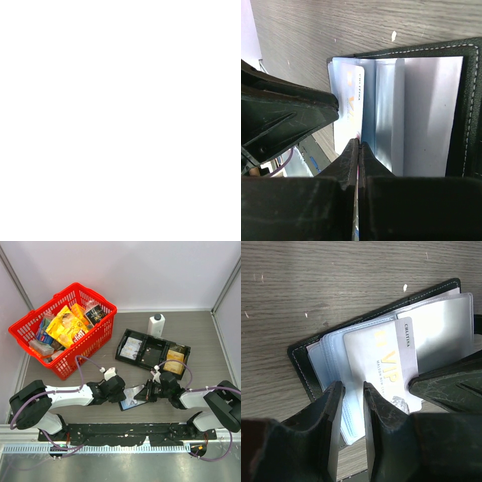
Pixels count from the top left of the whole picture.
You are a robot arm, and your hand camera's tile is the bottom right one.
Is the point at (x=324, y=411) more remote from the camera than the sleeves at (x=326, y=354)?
no
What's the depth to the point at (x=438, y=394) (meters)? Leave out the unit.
0.158
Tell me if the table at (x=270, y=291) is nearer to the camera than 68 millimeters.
no
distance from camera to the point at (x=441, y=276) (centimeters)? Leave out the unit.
16.8
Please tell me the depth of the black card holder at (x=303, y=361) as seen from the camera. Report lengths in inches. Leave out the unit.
5.3
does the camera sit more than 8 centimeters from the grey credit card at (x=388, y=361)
yes
